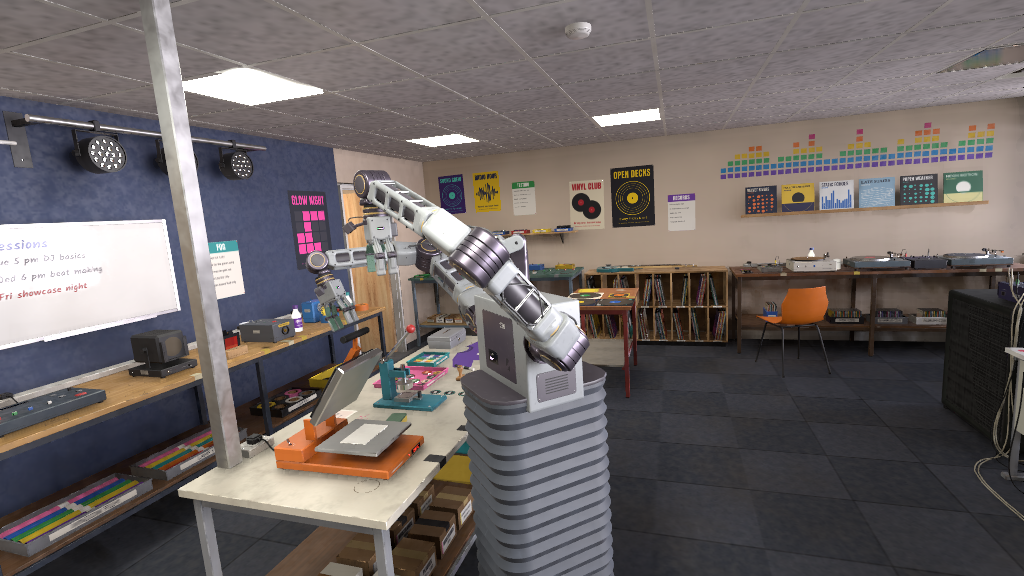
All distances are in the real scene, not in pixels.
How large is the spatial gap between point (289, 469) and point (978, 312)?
4099 mm

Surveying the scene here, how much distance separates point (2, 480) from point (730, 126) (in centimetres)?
627.6

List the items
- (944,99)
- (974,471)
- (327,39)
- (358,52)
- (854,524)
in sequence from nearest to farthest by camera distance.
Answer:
(327,39) < (358,52) < (854,524) < (974,471) < (944,99)

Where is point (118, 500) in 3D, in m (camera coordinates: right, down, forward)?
(-1.972, 1.065, 2.461)

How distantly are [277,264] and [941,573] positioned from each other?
4590 millimetres

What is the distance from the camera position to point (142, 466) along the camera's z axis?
2796 mm

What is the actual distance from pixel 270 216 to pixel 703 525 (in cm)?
386.9

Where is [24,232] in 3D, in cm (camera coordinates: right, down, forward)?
(-254.0, -28.9, 255.9)

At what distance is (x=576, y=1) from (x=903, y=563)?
2.73 meters

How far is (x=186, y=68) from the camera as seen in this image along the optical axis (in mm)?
2276

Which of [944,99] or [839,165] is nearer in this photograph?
[944,99]

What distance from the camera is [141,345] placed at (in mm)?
2762

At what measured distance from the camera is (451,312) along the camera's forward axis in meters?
6.87

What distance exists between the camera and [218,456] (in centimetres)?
173.7

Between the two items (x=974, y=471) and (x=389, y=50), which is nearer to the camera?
(x=389, y=50)

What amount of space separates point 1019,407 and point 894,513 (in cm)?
84.4

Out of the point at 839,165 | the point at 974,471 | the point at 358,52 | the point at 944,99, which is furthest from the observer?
the point at 839,165

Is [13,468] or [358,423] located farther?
[13,468]

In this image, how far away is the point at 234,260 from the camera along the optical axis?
3.79 metres

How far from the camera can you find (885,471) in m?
2.85

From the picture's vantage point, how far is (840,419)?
139.36 inches

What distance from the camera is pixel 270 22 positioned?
1.83 metres

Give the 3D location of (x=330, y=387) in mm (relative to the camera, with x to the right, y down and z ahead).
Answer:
(-589, 323, 1593)
